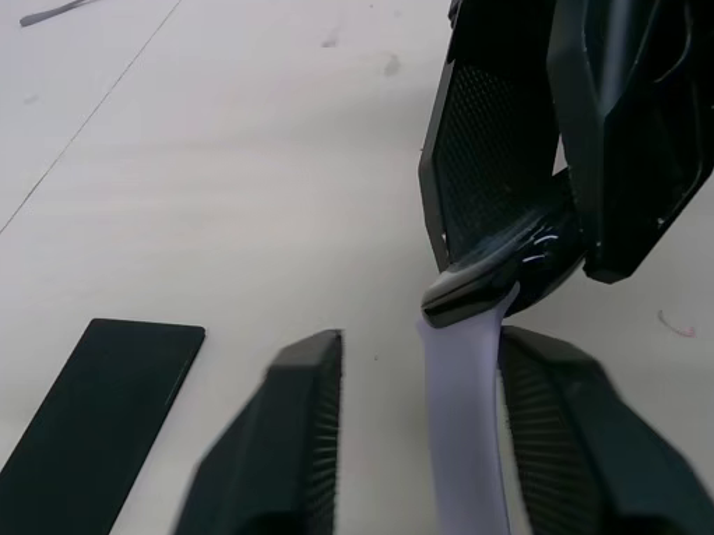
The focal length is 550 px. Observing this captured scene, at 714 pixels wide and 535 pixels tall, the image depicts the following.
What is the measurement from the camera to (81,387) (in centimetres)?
22.1

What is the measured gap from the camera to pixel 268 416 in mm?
69

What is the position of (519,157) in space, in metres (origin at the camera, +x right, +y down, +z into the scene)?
(0.036, -0.025, 0.122)

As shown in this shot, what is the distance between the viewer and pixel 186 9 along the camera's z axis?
43.8 centimetres

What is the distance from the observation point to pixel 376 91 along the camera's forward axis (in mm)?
293

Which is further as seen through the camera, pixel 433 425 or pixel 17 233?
pixel 17 233

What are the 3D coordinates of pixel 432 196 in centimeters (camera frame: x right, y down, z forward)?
(1.6, -1.5, 11.6)

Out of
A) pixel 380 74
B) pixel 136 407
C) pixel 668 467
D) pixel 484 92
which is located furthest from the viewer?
pixel 380 74

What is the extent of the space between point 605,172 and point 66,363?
22.9cm

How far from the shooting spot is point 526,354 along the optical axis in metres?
0.084

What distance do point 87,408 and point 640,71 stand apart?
8.52 inches

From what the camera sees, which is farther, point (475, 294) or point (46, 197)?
point (46, 197)

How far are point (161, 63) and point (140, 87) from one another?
27mm

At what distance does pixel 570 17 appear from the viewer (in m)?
0.077

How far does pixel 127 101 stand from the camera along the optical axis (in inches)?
14.64

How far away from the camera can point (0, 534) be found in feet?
0.623

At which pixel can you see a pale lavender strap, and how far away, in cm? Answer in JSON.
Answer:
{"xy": [464, 504], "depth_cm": 9.1}
